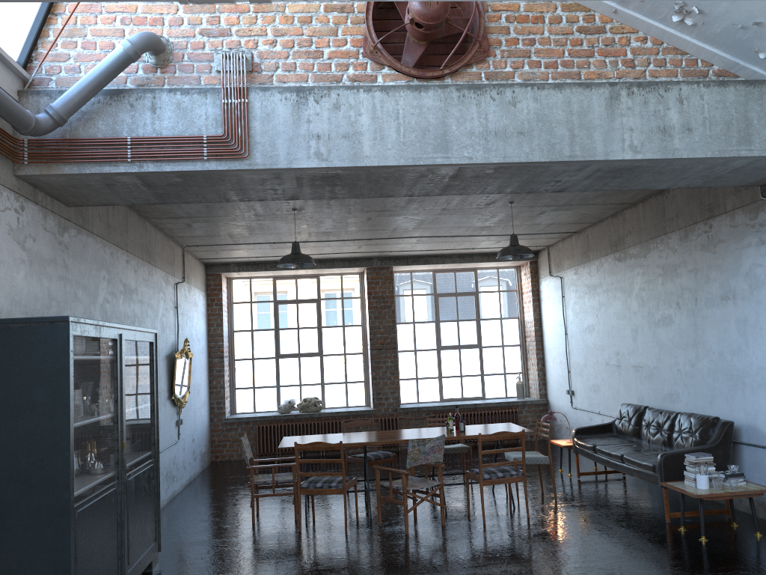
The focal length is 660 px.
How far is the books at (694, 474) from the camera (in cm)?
672.8
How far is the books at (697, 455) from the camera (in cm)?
675.1
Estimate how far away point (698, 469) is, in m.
6.724
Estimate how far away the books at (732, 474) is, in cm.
669.1
